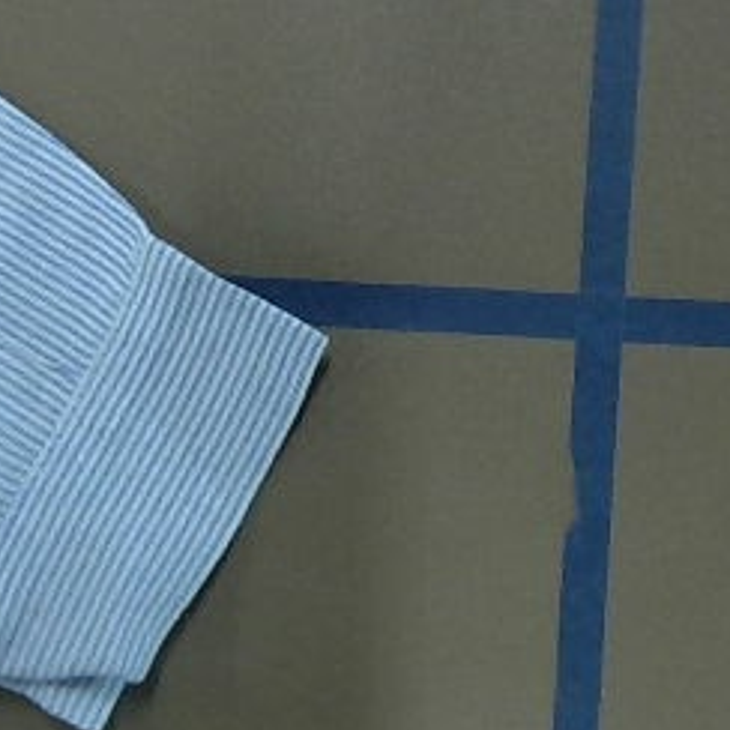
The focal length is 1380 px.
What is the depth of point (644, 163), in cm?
29.7
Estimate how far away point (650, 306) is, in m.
0.297
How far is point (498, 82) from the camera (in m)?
0.298
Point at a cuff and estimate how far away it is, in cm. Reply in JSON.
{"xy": [169, 438], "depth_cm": 29.7}
